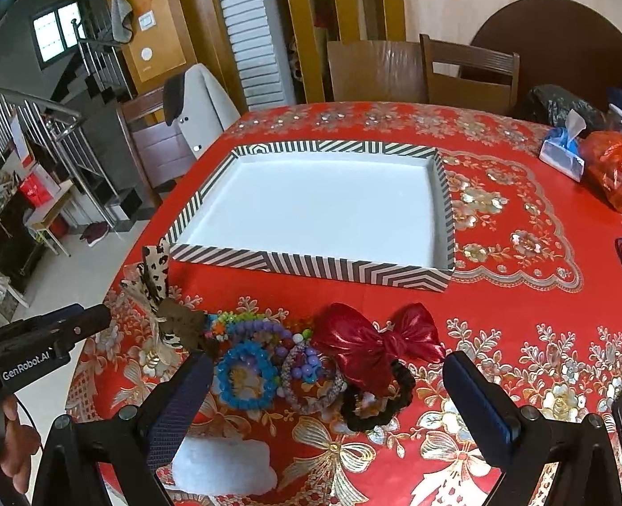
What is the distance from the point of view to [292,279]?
0.283m

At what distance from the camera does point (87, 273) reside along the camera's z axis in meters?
1.581

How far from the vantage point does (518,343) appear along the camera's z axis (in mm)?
193

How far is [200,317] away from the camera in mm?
226

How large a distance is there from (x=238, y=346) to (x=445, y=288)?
198 mm

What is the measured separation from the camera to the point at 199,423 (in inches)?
7.73

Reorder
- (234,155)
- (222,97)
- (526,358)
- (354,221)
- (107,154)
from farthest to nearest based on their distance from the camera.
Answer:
(107,154)
(222,97)
(234,155)
(354,221)
(526,358)

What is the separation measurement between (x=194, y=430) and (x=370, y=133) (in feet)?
1.716

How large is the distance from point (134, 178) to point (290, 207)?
2.307m

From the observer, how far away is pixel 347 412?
0.597 ft

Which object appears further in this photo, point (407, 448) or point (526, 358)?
point (526, 358)

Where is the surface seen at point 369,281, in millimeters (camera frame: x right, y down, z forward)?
(56, 27, 259)

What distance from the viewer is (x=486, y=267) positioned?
0.254 metres

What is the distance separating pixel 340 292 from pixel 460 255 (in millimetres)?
140

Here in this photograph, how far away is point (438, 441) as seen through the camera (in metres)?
0.159

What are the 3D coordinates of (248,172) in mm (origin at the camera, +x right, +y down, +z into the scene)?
(-104, -134, 438)

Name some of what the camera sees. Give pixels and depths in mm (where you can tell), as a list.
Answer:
- blue bracelet (246,380)
- black scrunchie (376,400)
- red bow (376,339): 199 mm
- striped tray (312,266): 261 mm
- red cloth (521,315): 210 mm
- purple bracelet (307,369)

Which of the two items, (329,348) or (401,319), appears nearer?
(329,348)
